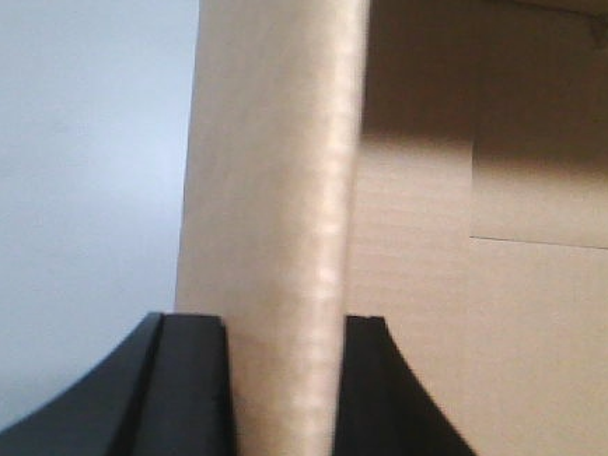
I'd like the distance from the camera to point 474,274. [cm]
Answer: About 34.8cm from the camera.
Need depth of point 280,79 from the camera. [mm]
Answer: Maybe 99mm.
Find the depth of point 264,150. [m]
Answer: The depth is 0.103m.
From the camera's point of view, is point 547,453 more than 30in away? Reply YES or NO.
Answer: NO
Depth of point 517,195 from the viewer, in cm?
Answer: Around 35.7cm.
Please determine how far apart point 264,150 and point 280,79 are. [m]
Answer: The distance is about 0.011m.
